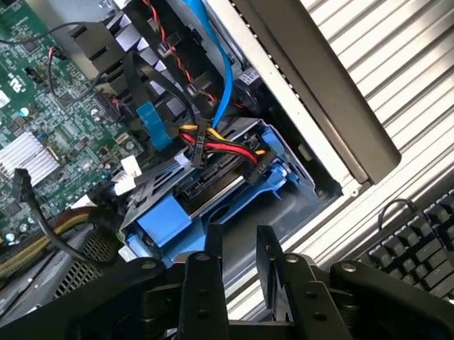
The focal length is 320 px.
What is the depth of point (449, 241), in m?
0.376
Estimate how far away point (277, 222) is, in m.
0.238
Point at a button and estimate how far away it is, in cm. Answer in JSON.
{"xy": [445, 268], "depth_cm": 38.1}
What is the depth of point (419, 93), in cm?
39.3
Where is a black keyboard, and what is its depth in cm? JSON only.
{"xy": [427, 249], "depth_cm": 37.0}
